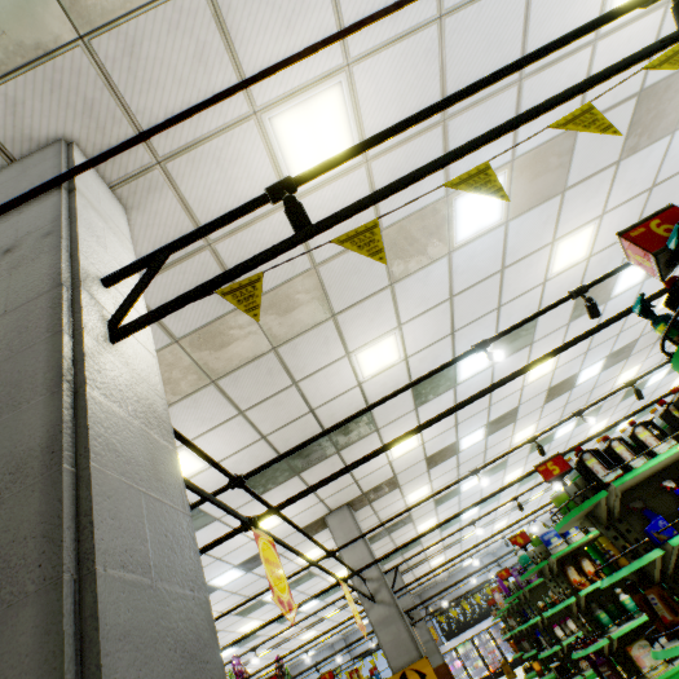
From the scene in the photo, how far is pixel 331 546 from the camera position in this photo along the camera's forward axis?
39.1 feet

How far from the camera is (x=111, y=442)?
1.36 metres

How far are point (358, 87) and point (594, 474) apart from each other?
14.5 ft

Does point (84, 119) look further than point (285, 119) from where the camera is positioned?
No

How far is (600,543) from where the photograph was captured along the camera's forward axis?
14.4 feet

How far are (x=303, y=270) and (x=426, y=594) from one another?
26638 millimetres

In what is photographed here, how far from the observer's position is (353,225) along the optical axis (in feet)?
15.2

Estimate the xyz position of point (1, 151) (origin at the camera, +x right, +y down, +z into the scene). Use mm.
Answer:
(-2395, -1326, 2795)

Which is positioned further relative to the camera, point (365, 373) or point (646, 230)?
point (365, 373)

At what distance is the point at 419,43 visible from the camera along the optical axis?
365 cm

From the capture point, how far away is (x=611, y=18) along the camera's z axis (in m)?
2.35

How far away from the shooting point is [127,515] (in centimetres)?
124

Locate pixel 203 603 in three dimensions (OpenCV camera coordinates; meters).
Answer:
(-0.48, 0.92, 1.40)

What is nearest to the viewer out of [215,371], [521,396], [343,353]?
[215,371]

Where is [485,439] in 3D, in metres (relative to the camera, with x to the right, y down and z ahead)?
(3.85, 2.67, 11.28)

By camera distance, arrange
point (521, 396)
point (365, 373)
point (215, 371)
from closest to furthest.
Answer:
point (215, 371) → point (365, 373) → point (521, 396)

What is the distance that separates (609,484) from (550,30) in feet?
14.7

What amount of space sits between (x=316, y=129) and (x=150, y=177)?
4.93ft

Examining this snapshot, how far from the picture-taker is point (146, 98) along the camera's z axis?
2.99 m

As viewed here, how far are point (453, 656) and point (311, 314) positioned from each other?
2513 cm

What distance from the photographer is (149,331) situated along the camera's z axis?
2356 mm

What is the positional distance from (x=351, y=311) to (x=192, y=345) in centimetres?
209
